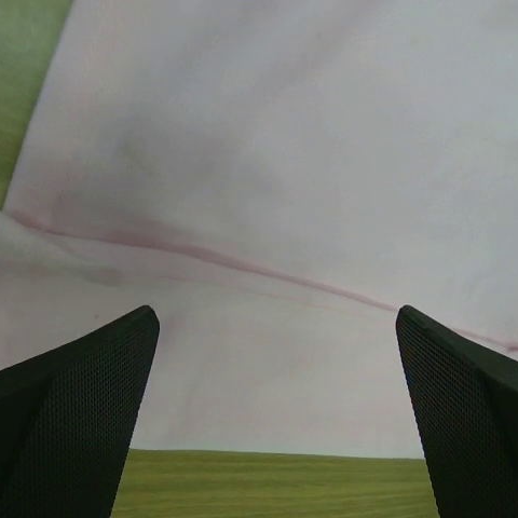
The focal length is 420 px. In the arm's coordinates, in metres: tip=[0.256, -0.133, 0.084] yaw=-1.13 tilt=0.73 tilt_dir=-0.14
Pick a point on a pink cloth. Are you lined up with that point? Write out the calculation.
Pink cloth: at (275, 173)
Going straight down, the gripper lands at: (217, 267)
Error right in the picture ~ 0.031 m
Error up in the picture ~ 0.044 m
Picture right, in the arm's axes = (cos(yaw), sin(yaw)) = (cos(-1.13), sin(-1.13)) = (0.427, -0.904)
Picture up, in the arm's axes = (-sin(yaw), cos(yaw)) = (0.904, 0.427)
Move = error right * picture right + error up * picture up = 0.031 * (0.427, -0.904) + 0.044 * (0.904, 0.427) = (0.053, -0.009) m
New position = tip + move = (0.256, -0.133) + (0.053, -0.009) = (0.309, -0.142) m
Distance to move = sqrt(0.053**2 + (-0.009)**2) = 0.054 m
Lined up (within 0.02 m)? 0.054 >= 0.02, so no
